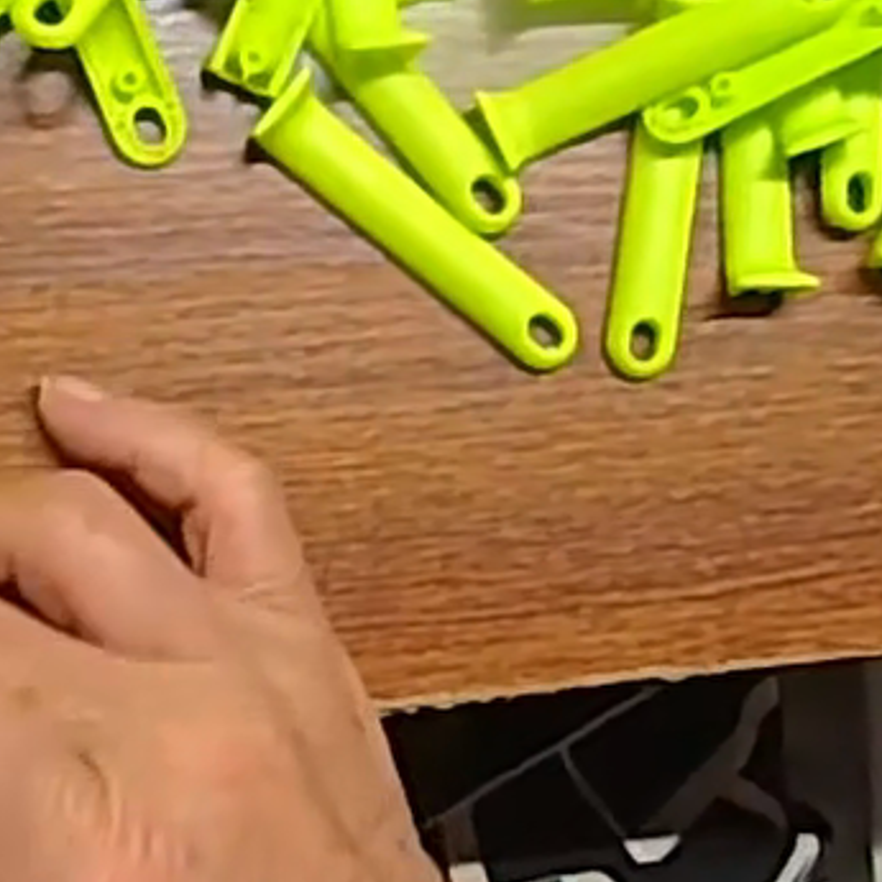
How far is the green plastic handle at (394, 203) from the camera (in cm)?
31.9
